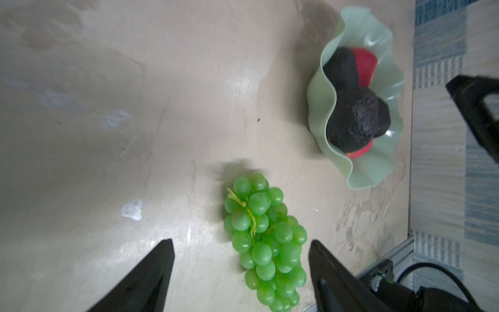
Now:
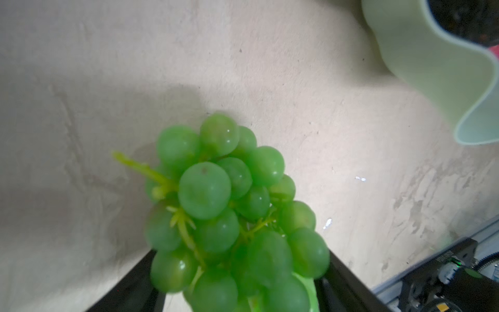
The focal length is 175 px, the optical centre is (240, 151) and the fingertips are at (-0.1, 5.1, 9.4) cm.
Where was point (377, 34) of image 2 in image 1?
[316, 137]
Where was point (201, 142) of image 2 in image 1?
[251, 184]
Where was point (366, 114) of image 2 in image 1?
[315, 172]
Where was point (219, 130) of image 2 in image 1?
[258, 179]
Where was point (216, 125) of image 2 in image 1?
[257, 177]
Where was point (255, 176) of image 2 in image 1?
[271, 201]
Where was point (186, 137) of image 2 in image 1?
[247, 182]
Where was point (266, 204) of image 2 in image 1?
[276, 214]
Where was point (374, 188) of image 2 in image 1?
[323, 216]
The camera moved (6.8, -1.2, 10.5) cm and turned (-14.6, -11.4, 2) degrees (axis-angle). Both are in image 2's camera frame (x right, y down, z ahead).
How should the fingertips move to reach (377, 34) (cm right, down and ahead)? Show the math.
Match in image 1: (316, 137)
Lens distortion: small, but non-square pixels can throw off triangulation
Depth by eye ≈ 11.8 cm
Right of the camera ≈ 9.3 cm
Down from the camera ≈ -7.4 cm
Offset = (right, down, depth) - fingertips = (9.3, -7.4, 11.8) - (-0.1, 5.1, 9.4) = (9.4, -12.5, 2.4) cm
Between the fingers? no
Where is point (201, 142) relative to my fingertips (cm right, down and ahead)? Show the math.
Match in image 1: (251, 184)
Lens distortion: small
Without the rotation = (251, 184) rotated by (14.6, 11.4, -2) degrees = (287, 138)
Shift in x = 287 - 201 = 86 px
Pixels from centre = 287 - 240 = 47 px
Depth = (focal length · move right - pixels from centre · move ahead) / shift = (175 · 6.8 - 47 · 10.5) / 86 = (1190 - 493.5) / 86 = 696.5 / 86 = 8.1 cm
Right of the camera = (x - centre x) · depth / focal length = (201 - 240) · 8.1 / 175 = -1.8 cm
Down from the camera = (y - centre y) · depth / focal length = (142 - 151) · 8.1 / 175 = -0.4 cm
Offset = (right, down, depth) - fingertips = (-1.8, -0.4, 8.1) - (-0.1, 5.1, 9.4) = (-1.7, -5.5, -1.3) cm
Between the fingers? no
